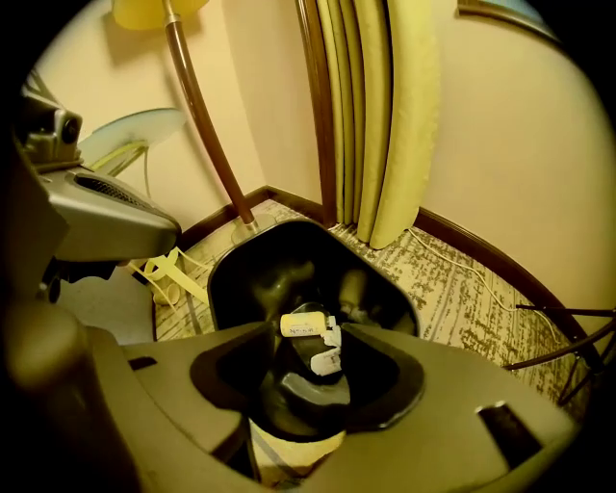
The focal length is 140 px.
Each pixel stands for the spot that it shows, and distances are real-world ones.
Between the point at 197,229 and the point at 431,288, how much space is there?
124.1 cm

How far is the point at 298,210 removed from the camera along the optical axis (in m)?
0.842

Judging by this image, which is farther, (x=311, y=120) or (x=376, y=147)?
(x=311, y=120)

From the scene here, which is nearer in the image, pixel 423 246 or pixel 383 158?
pixel 383 158

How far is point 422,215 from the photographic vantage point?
57.4cm

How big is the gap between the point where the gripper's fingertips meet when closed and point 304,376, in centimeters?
34.6

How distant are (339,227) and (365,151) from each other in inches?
14.83

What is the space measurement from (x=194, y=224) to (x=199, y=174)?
0.315 m

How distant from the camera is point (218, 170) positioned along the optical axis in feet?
1.704

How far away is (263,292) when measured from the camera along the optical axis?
315 millimetres

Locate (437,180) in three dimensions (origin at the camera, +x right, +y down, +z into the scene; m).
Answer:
(0.530, -0.279, 0.446)

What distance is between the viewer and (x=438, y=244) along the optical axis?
53.9cm

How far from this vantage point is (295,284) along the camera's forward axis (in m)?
0.356

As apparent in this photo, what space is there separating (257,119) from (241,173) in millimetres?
349

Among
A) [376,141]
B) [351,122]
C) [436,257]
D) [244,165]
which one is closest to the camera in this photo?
[376,141]

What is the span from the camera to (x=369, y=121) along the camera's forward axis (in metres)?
0.301

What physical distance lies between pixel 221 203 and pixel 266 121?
564 mm

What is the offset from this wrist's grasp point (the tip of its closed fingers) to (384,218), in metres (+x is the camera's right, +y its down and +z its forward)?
(0.264, -0.156, 0.345)

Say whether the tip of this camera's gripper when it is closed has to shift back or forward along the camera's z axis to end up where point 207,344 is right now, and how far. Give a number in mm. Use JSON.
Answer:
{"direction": "back", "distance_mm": 61}

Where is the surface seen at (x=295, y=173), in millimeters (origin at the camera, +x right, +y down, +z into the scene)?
(-61, -376, 680)

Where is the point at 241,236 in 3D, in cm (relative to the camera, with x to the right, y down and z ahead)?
(-36.9, -6.7, 75.5)

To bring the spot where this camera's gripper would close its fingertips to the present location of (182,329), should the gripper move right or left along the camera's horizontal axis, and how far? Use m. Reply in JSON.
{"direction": "left", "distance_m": 0.507}

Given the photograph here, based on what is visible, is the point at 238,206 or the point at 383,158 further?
the point at 238,206

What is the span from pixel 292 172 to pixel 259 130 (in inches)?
13.08

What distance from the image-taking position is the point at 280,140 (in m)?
0.598

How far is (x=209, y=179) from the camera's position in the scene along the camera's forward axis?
72.0 centimetres

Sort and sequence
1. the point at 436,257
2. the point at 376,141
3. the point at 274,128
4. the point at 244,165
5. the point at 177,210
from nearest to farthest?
the point at 376,141 → the point at 436,257 → the point at 274,128 → the point at 177,210 → the point at 244,165
